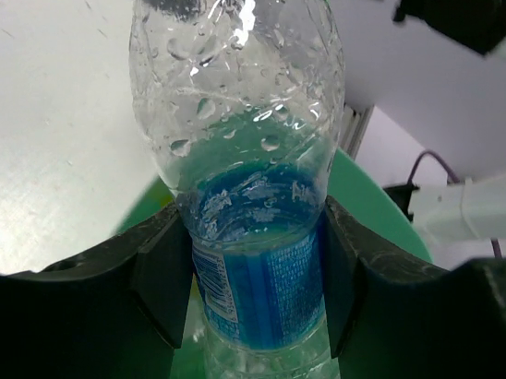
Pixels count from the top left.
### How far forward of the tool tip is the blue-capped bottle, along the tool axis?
15 mm

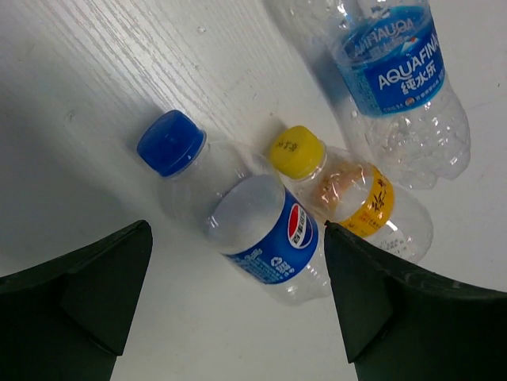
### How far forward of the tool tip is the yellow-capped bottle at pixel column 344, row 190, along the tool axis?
50 mm

